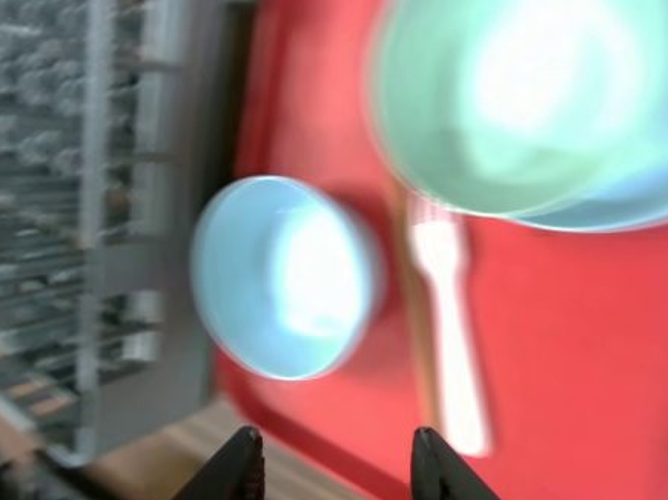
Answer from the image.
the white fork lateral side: right
